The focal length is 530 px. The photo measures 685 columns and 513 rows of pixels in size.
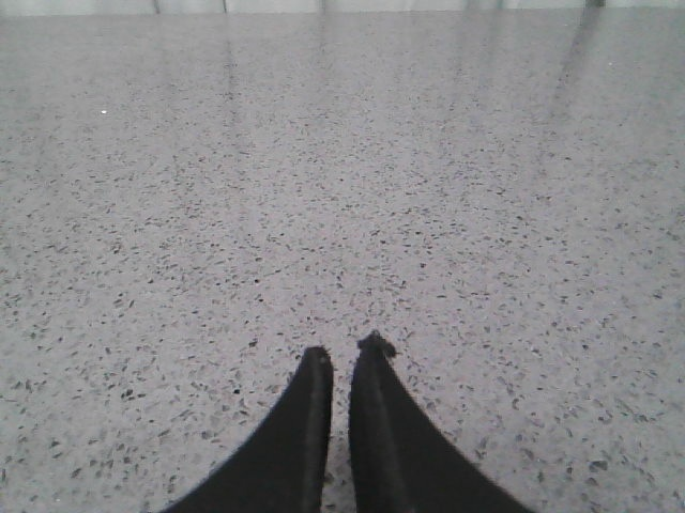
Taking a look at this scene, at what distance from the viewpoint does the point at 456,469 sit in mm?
71

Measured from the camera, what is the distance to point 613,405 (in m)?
0.16

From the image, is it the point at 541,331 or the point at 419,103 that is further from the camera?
the point at 419,103

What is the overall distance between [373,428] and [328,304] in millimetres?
111

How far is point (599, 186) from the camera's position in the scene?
0.872 ft

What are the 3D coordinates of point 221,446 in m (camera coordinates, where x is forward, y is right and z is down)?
(0.146, -0.034, 0.058)

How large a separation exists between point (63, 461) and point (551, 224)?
203 mm

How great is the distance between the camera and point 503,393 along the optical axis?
16.1 cm

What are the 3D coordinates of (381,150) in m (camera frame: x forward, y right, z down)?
(0.298, 0.022, -0.048)

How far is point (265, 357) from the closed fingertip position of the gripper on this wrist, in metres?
0.06

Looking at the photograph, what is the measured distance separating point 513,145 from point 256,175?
0.15 metres

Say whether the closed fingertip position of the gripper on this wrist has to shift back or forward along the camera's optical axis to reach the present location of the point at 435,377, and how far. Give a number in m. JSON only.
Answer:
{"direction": "forward", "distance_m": 0.050}

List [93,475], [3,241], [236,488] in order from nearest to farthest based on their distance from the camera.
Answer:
[236,488], [93,475], [3,241]

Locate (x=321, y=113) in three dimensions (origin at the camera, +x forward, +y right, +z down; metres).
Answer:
(0.342, -0.014, -0.079)

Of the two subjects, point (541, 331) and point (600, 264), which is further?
point (600, 264)

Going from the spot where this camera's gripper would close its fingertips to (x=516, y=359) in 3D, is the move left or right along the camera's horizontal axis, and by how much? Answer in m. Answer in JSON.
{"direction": "right", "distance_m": 0.056}

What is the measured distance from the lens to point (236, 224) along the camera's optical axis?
234mm

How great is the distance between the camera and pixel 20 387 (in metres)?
0.16

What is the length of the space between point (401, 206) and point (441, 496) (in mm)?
189

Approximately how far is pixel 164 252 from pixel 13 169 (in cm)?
12.2

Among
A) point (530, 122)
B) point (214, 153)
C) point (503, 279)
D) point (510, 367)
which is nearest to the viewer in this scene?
point (510, 367)

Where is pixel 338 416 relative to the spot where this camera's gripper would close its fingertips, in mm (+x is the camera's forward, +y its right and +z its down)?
(38, -1, 20)

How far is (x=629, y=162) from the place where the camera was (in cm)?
28.7

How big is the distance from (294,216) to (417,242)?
0.06m

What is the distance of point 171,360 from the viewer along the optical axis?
17.1 cm

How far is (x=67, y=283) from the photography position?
0.662 ft

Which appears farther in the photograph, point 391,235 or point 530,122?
point 530,122
